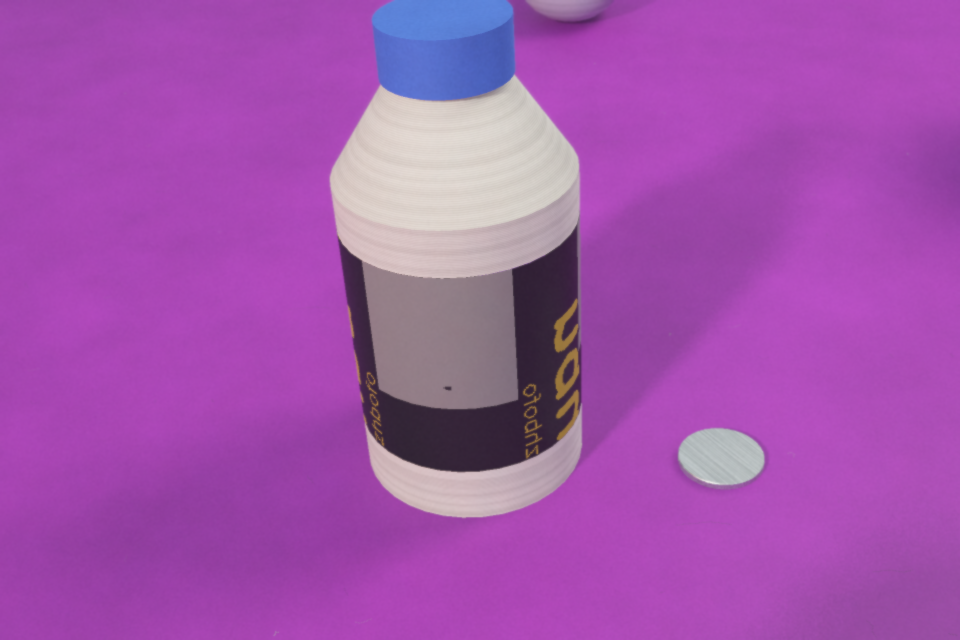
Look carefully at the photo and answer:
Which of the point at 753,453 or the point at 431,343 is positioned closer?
the point at 431,343

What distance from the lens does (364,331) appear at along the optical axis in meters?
0.271

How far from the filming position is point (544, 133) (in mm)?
254

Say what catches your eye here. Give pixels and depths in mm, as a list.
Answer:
- bottle (461,266): 248 mm

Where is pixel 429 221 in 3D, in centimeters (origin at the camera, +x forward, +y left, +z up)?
(24.3, 1.1, 2.1)

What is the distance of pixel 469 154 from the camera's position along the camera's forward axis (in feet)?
0.797

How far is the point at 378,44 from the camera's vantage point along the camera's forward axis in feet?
0.797

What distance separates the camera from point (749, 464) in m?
0.297

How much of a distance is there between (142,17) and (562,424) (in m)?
0.421

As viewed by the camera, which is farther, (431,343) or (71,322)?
(71,322)

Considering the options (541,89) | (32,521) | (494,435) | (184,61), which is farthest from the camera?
(184,61)

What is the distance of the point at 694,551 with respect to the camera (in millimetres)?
276

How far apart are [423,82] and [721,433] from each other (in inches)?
5.06

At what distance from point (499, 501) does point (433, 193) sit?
8.5 cm

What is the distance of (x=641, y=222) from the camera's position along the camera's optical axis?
40.5 centimetres

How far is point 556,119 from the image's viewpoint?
0.478m

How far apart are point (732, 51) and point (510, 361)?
1.023 ft

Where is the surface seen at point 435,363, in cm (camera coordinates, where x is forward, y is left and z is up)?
(26.3, 1.0, -1.0)
